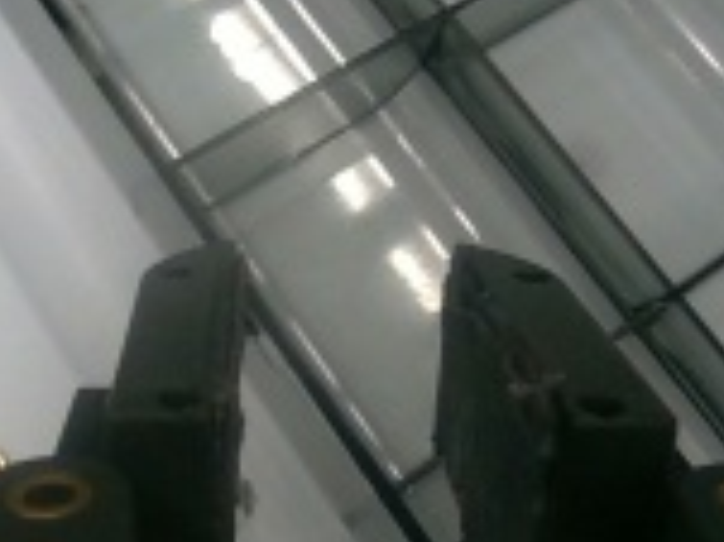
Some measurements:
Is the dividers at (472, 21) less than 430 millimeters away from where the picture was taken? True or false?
true
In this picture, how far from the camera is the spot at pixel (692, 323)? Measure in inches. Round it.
about 6 inches
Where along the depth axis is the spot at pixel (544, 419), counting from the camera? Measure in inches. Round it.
about 3 inches
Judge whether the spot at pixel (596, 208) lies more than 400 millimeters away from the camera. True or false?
false
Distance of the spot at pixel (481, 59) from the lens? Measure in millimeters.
about 177 millimeters
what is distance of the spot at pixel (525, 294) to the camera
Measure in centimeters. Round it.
about 9 centimeters
